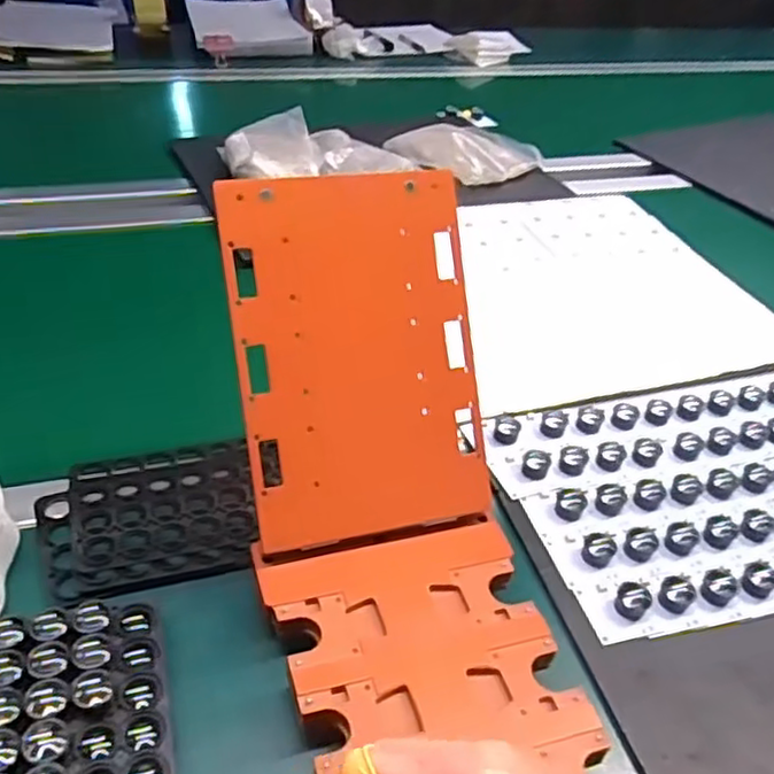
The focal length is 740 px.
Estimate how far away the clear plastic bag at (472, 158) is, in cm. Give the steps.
Opposite edges: (397, 135), (527, 172)
Physical size ≈ 19.3 cm
Size in the image = √((527 - 397)² + (172 - 135)²) = 135 px
Distance = focal length · physical size / size in the image = 740 · 19.3 / 135 = 105.8 cm
